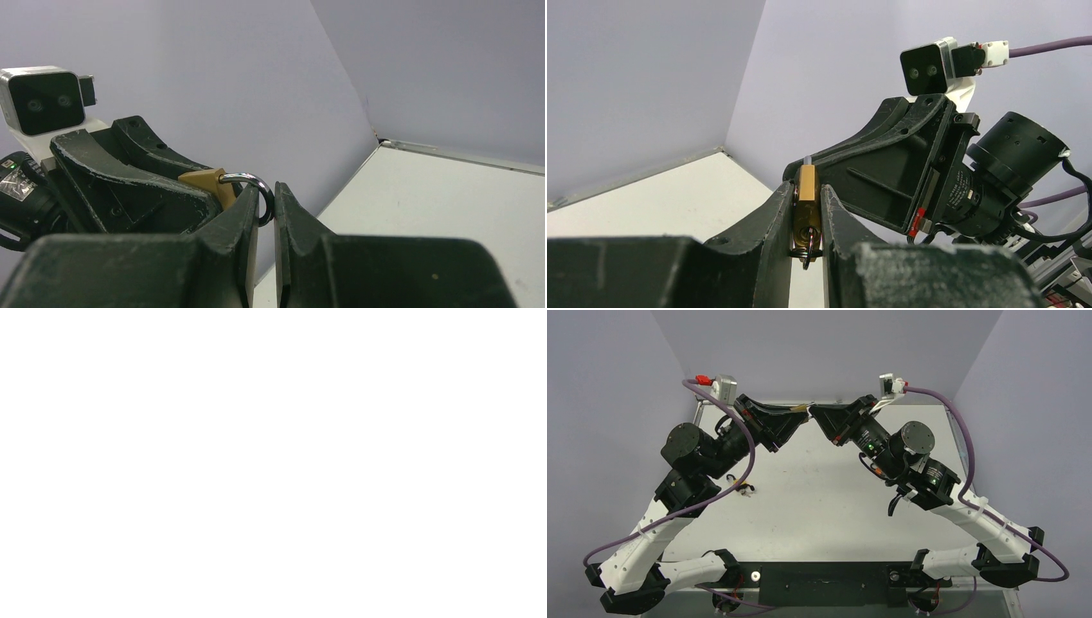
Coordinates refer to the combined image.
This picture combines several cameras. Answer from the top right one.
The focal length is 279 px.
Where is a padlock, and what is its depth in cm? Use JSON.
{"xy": [806, 199], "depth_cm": 12.1}
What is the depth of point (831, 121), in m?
0.856
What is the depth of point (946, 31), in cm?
66.6
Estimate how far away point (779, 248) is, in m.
0.085
